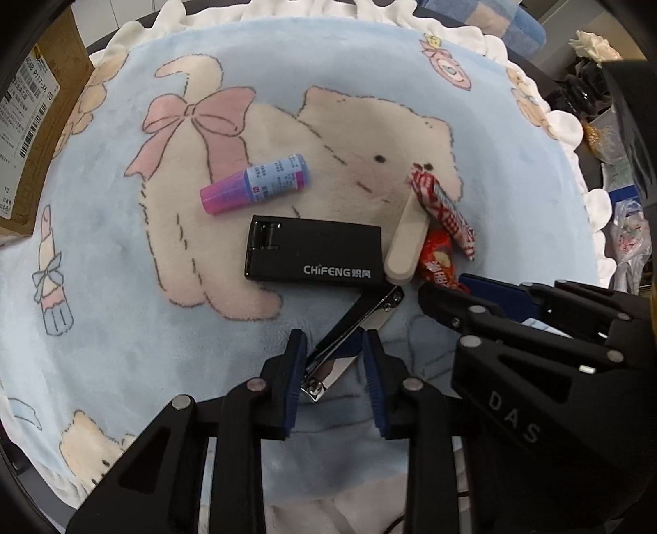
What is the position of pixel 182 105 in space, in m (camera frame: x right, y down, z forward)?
(-0.107, -0.117, 0.124)

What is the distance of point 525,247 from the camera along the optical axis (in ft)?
0.546

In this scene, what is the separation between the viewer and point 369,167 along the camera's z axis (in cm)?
14.5

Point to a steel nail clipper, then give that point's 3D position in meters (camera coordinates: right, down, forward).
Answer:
(348, 329), at (0.007, 0.029, 0.126)

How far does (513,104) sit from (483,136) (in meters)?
0.133

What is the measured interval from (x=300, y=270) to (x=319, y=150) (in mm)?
76

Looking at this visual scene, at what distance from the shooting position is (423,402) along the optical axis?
0.209ft

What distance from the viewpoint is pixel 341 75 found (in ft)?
0.501

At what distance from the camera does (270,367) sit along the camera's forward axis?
0.089 metres

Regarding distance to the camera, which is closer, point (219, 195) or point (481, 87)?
point (219, 195)

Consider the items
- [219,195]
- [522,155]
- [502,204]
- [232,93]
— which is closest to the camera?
[219,195]

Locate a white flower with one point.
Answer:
[595,45]

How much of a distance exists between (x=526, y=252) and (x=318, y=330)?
180 mm

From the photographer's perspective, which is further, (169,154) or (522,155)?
(522,155)

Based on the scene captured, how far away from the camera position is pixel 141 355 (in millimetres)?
102

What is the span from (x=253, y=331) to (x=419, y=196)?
0.365 feet

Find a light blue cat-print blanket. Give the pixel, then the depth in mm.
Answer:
(123,288), 105 mm

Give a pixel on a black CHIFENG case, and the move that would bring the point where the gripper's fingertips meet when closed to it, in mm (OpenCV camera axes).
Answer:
(316, 251), offset (-8, -45, -8)

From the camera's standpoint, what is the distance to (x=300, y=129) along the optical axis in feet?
0.457

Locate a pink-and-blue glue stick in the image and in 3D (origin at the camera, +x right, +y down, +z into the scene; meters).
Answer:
(255, 183), at (-0.039, -0.043, 0.113)

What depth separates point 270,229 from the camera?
12.0 centimetres

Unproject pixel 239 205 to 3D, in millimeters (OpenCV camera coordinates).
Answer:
(-51, -35, 125)
